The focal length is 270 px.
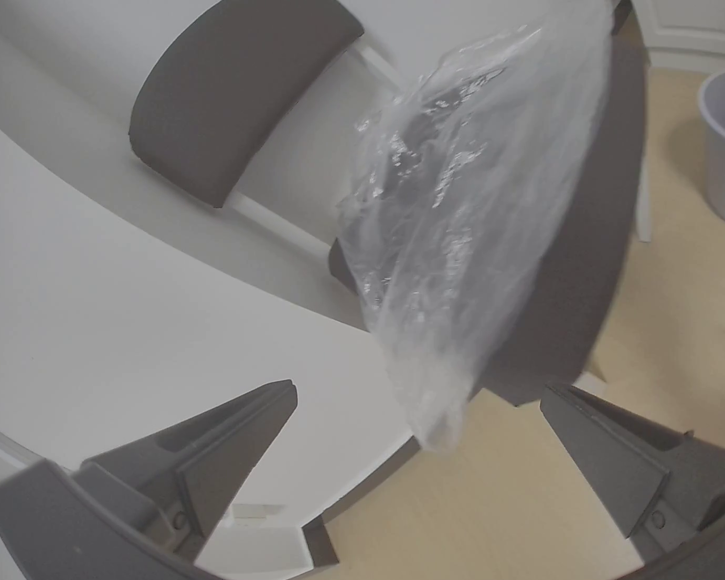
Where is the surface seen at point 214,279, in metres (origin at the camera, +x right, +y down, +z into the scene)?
(-0.155, -0.008, 0.272)

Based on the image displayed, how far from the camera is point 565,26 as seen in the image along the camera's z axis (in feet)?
0.434

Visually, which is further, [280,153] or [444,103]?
[280,153]

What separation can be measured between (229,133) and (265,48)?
137 mm

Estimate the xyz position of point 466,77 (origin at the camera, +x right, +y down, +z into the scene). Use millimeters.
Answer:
(108, -237, 231)

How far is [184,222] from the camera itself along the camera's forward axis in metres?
0.288

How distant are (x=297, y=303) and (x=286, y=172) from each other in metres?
0.295

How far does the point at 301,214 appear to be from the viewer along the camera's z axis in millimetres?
537

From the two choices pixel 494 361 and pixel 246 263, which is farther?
pixel 246 263

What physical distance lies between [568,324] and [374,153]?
264 mm

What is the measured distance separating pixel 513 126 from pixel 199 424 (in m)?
0.235

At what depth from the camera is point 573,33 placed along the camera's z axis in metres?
0.127

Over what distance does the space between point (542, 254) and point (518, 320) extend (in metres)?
0.044

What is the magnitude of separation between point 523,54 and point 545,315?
0.243 m

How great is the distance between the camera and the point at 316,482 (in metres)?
0.565

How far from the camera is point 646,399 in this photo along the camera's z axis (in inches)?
11.79

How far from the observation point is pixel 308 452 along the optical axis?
49.0 centimetres

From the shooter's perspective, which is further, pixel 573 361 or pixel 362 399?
pixel 362 399

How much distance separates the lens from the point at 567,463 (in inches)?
14.80

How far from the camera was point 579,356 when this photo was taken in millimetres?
121

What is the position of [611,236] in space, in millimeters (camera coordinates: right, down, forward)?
(149, -28, 118)

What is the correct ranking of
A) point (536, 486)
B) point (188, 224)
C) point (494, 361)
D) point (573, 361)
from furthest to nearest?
point (536, 486), point (188, 224), point (494, 361), point (573, 361)

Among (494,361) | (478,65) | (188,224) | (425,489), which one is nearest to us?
(494,361)
